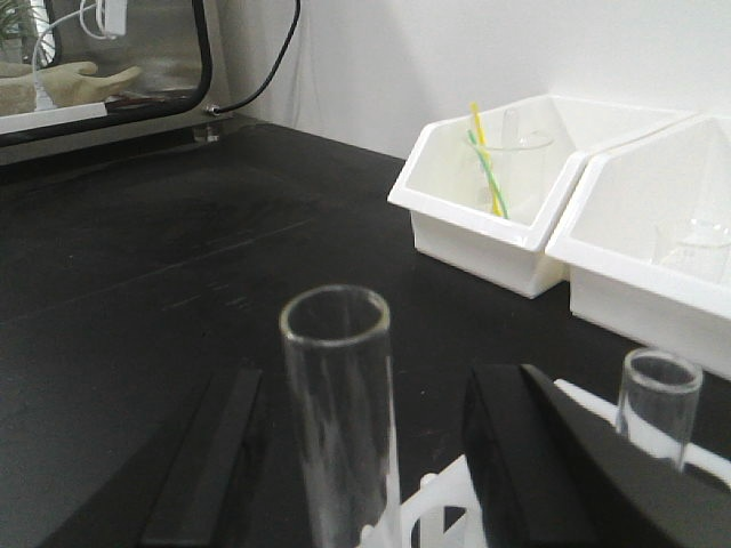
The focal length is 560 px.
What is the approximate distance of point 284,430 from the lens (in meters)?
0.351

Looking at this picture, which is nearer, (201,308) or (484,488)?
(484,488)

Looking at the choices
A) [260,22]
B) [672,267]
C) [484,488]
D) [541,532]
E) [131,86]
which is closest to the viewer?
[541,532]

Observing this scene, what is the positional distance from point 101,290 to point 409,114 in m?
0.471

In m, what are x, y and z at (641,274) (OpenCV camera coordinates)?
(0.170, 0.012, 0.351)

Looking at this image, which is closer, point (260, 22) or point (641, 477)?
point (641, 477)

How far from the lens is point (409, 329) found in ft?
1.453

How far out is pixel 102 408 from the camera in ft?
1.235

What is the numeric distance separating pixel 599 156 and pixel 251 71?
31.65 inches

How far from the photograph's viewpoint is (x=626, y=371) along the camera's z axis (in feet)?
0.488

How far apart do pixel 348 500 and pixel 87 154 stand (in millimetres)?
860

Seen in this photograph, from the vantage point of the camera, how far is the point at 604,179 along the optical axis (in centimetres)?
40.4

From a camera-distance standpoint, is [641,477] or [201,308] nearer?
[641,477]

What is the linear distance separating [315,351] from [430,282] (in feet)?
1.364

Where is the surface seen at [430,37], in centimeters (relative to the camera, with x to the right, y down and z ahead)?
(8.3, -28.1, 72.7)

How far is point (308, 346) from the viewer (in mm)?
97

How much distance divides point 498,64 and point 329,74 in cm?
33.7

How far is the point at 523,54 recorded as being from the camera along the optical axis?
2.068ft

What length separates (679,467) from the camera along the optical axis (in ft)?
0.482

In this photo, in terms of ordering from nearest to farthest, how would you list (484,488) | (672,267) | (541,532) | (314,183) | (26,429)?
(541,532), (484,488), (26,429), (672,267), (314,183)

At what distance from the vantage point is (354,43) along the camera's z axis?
2.770ft

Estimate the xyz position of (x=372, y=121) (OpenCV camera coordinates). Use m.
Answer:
(0.012, -0.205, 0.864)

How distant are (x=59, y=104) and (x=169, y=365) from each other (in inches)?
26.24
